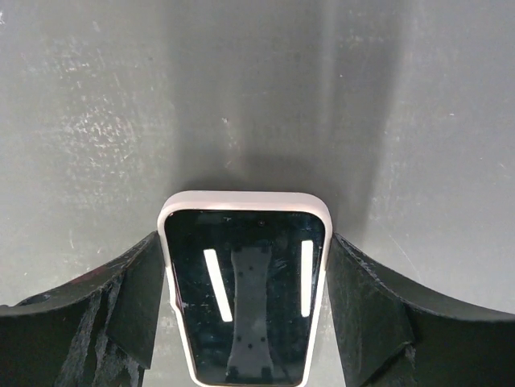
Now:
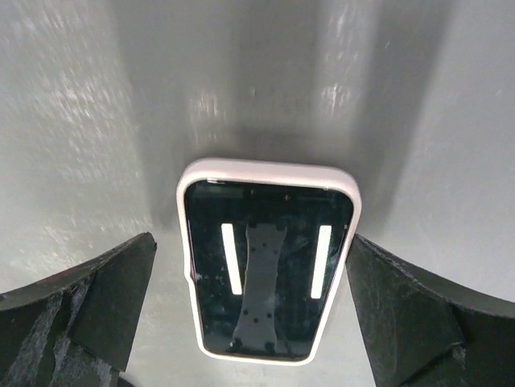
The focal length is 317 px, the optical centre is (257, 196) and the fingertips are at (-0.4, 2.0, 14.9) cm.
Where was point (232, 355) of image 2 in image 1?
[227, 384]
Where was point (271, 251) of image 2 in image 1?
[258, 274]
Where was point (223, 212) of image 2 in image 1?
[204, 239]
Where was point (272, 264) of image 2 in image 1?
[260, 286]
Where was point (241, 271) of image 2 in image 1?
[228, 296]
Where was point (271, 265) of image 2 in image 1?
[259, 288]
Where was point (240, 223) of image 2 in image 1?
[224, 249]
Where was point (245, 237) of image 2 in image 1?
[231, 262]
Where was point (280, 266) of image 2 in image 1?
[267, 289]
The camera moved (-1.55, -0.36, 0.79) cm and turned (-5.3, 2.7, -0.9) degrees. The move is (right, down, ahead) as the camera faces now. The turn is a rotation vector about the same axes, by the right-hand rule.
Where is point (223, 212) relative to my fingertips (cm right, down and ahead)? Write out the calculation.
Match in image 1: (204, 239)
Lens distortion: small
Corrected for the turn = (204, 239) rotated by (5.3, -2.7, 0.9) degrees = (189, 209)
Disparity in x = 189 - 223 = -34 px
Pixels from centre = 189 - 257 = -68 px
Depth = (focal length · move right - pixels from centre · move ahead) / disparity = (317 · (-1.55) - (-68) · 0.79) / (-34) = (-491.35 - (-53.72)) / (-34) = -437.63 / (-34) = 12.9 cm
Right of the camera = (x - centre x) · depth / focal length = (223 - 257) · 12.9 / 317 = -1.4 cm
Down from the camera = (y - centre y) · depth / focal length = (212 - 196) · 12.9 / 317 = 0.7 cm
Offset = (right, down, depth) - fingertips = (-1.4, 0.7, 12.9) - (-0.4, 2.0, 14.9) = (-1.0, -1.3, -2.0) cm
Between the fingers? no
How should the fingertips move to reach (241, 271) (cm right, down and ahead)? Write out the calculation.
Match in image 1: (228, 296)
Lens distortion: small
Corrected for the turn = (228, 296) rotated by (5.3, -2.7, 0.9) degrees = (212, 264)
Disparity in x = 212 - 241 = -29 px
Pixels from centre = 212 - 257 = -45 px
Depth = (focal length · move right - pixels from centre · move ahead) / disparity = (317 · (-1.55) - (-45) · 0.79) / (-29) = (-491.35 - (-35.55)) / (-29) = -455.8 / (-29) = 15.7 cm
Right of the camera = (x - centre x) · depth / focal length = (241 - 257) · 15.7 / 317 = -0.8 cm
Down from the camera = (y - centre y) · depth / focal length = (271 - 196) · 15.7 / 317 = 3.7 cm
Offset = (right, down, depth) - fingertips = (-0.8, 3.7, 15.7) - (-0.4, 2.0, 14.9) = (-0.4, 1.7, 0.8) cm
Between the fingers? maybe
